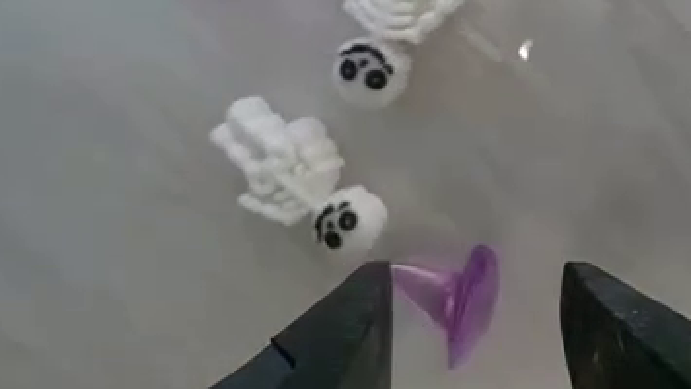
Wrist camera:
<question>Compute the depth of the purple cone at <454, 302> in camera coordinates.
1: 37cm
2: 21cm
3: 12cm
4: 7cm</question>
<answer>3</answer>
